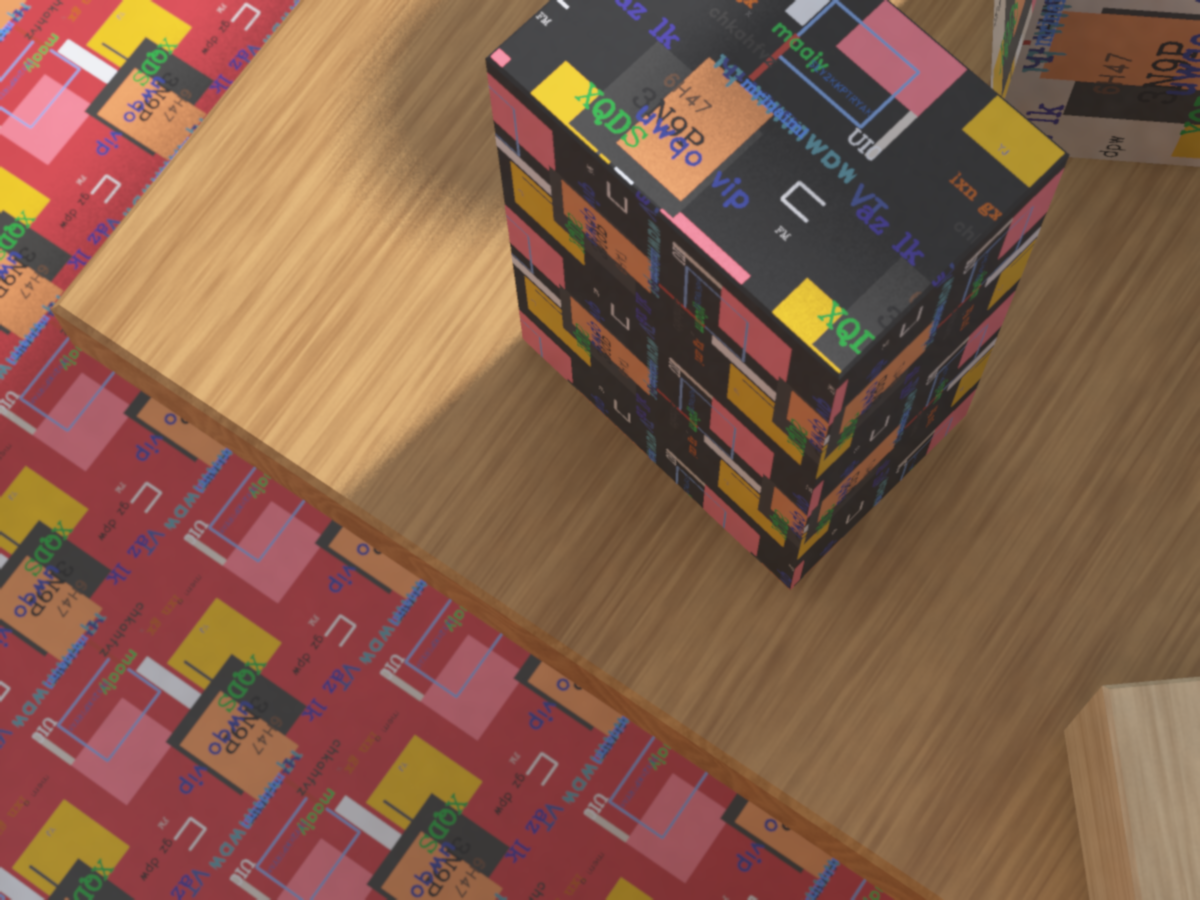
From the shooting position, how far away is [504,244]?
0.626 meters

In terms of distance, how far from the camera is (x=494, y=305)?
0.621 metres

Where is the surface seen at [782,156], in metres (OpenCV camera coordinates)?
(0.035, -0.056, 0.461)

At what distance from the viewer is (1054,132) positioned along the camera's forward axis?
0.618 meters

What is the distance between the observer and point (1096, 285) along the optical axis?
2.035 feet

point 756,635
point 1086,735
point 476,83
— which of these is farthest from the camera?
point 476,83

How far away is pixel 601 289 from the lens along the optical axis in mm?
527

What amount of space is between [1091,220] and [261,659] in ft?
3.098

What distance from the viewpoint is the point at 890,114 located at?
0.464 m

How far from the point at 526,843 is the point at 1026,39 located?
951 mm

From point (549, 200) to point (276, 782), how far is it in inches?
39.66

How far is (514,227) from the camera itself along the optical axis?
544mm

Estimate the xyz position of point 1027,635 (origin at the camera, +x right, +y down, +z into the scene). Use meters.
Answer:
(0.105, 0.045, 0.592)

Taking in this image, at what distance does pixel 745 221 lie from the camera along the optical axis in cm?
45.7

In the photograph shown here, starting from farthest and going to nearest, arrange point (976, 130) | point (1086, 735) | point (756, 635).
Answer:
1. point (756, 635)
2. point (1086, 735)
3. point (976, 130)

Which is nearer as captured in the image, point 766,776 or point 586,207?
point 586,207

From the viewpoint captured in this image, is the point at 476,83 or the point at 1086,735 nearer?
the point at 1086,735

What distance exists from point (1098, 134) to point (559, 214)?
0.577 ft

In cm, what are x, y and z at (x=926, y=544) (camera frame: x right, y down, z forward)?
(8.1, 2.3, 60.0)

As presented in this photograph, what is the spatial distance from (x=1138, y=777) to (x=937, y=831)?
65 millimetres

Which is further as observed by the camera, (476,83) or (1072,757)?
(476,83)

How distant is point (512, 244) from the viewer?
557mm

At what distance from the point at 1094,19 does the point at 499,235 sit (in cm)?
16.2
